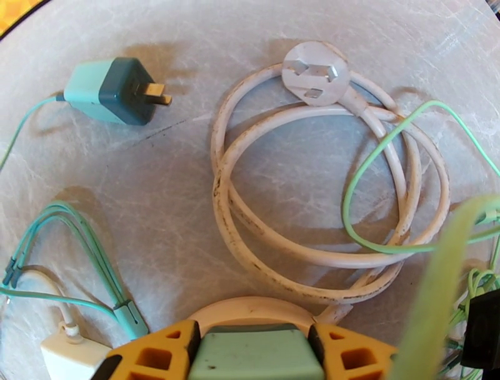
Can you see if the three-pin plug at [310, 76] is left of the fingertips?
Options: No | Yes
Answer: No
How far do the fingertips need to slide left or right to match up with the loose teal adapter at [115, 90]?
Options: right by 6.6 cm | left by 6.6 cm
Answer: left by 6.6 cm
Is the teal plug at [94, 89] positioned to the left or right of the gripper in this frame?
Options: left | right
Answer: left
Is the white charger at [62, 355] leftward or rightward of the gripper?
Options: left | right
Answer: left
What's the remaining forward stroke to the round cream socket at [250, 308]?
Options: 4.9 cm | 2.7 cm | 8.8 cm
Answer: 2.7 cm
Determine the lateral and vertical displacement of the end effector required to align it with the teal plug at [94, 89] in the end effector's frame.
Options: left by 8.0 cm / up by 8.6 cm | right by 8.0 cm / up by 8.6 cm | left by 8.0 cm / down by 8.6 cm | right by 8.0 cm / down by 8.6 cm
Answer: left by 8.0 cm / up by 8.6 cm
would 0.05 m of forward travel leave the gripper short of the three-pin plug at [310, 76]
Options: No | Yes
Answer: Yes
